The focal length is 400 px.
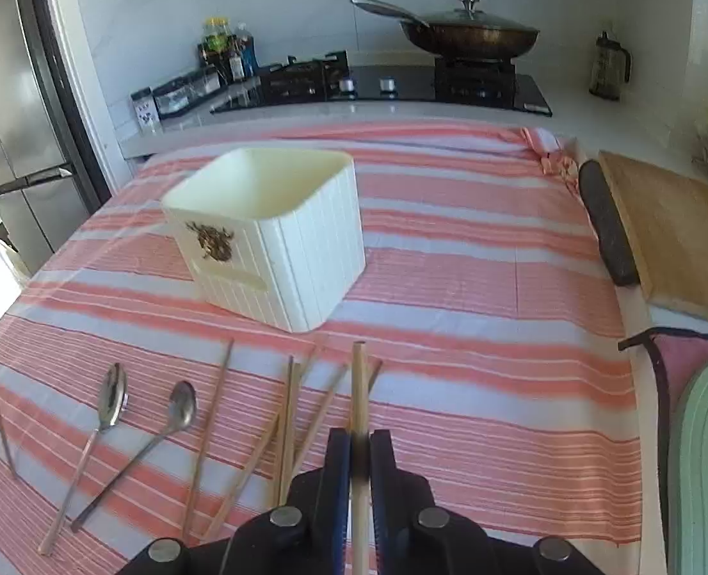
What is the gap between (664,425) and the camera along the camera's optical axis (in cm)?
18.2

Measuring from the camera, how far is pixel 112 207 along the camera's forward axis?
2.176 ft

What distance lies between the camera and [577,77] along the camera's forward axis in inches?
35.58

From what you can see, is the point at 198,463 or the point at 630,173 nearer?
the point at 198,463

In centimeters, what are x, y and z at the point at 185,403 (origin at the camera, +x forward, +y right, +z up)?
(28.8, -13.7, -9.0)

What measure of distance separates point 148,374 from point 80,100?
2.613ft

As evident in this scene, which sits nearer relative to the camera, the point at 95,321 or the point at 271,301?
the point at 271,301

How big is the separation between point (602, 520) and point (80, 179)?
122.7cm

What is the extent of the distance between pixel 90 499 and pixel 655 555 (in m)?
0.422

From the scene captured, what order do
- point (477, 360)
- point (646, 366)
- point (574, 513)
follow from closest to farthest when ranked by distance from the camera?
point (574, 513)
point (646, 366)
point (477, 360)

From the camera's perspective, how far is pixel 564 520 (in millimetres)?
201

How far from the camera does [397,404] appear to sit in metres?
0.292

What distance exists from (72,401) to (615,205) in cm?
63.2

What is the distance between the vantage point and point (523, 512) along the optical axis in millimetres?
213

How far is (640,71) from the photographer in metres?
0.645

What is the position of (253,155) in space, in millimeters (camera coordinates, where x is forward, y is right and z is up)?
(403, -108, 145)

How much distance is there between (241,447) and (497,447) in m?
0.194

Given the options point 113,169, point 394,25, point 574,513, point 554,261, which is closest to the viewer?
point 574,513

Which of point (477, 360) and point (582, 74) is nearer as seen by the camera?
point (477, 360)

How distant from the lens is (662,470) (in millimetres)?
162

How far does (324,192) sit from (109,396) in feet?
0.885

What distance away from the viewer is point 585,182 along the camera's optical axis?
459mm

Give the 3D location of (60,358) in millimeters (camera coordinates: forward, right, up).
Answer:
(369, -352, -73)
